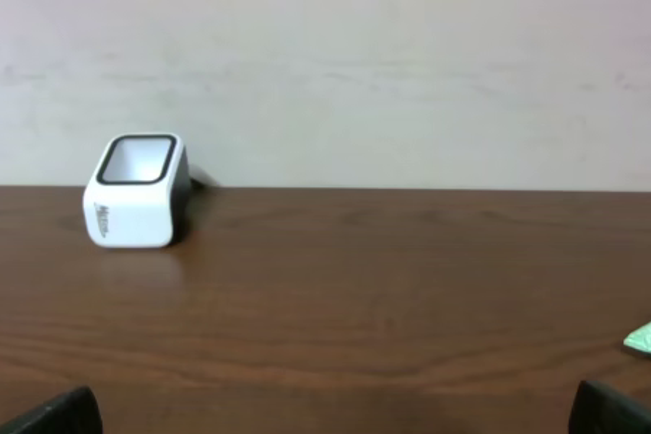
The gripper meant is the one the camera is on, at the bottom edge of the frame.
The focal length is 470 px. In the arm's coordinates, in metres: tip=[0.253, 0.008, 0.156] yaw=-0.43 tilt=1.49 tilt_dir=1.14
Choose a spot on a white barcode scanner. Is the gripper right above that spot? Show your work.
White barcode scanner: at (137, 192)
Where the gripper would land: below the image
Gap right in the image ~ -0.191 m
Gap up in the image ~ 0.362 m
Image right, in the arm's axes = (cos(yaw), sin(yaw)) = (cos(-0.43), sin(-0.43)) = (0.909, -0.417)
Image up, in the arm's axes = (-sin(yaw), cos(yaw)) = (0.417, 0.909)
Move = gap right * image right + gap up * image up = -0.191 * (0.909, -0.417) + 0.362 * (0.417, 0.909) = (-0.023, 0.409) m
New position = tip + move = (0.253, 0.008) + (-0.023, 0.409) = (0.230, 0.417) m
Length of the move = sqrt((-0.023)**2 + 0.409**2) = 0.410 m
Lined up (within 0.02 m)? 0.410 >= 0.02, so no
